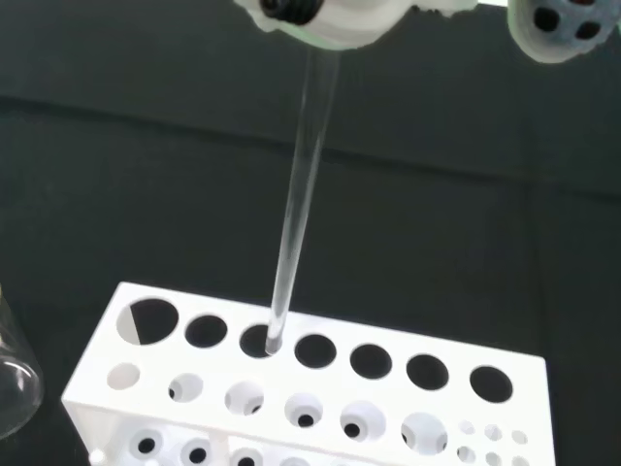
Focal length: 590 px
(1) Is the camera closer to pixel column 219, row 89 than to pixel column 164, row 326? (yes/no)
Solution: No.
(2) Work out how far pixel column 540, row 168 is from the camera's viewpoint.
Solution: 21.6 in.
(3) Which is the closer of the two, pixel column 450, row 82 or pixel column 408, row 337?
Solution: Pixel column 408, row 337.
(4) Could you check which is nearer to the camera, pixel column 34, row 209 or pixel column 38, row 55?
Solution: Pixel column 34, row 209.
